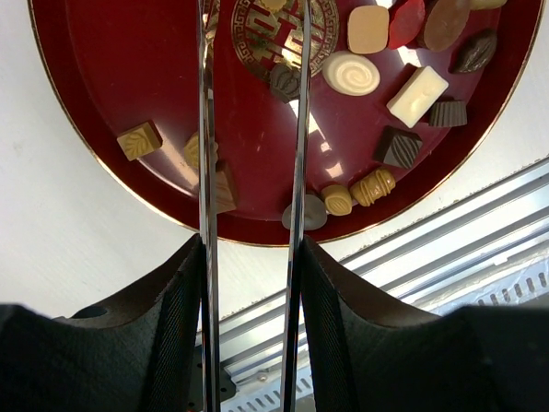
the chocolate at pixel (x=477, y=52) L/R of the gripper = right
the plate at pixel (x=117, y=38) L/R of the gripper = left
the chocolate at pixel (x=477, y=52) z distance from camera = 23.3 cm
the plate at pixel (x=117, y=38) offset from the gripper tips along pointing direction = 15.2 cm
